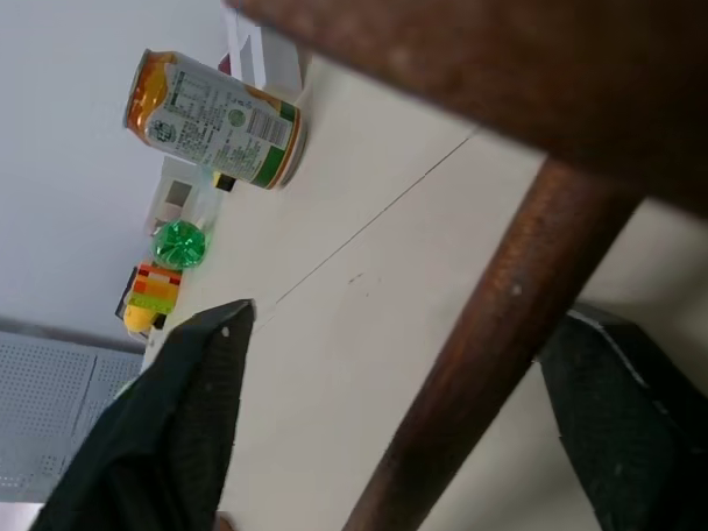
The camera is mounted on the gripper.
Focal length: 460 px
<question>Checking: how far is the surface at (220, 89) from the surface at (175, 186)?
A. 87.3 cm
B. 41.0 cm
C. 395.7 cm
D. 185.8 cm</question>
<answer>B. 41.0 cm</answer>
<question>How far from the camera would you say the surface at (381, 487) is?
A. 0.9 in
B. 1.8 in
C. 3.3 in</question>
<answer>C. 3.3 in</answer>
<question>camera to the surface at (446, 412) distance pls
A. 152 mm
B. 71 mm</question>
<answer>B. 71 mm</answer>
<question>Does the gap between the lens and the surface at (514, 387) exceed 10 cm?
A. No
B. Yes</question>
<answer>A. No</answer>
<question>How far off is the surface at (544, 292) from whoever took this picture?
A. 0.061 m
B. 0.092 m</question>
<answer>A. 0.061 m</answer>
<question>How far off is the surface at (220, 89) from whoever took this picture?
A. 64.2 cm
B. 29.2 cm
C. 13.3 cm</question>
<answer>B. 29.2 cm</answer>
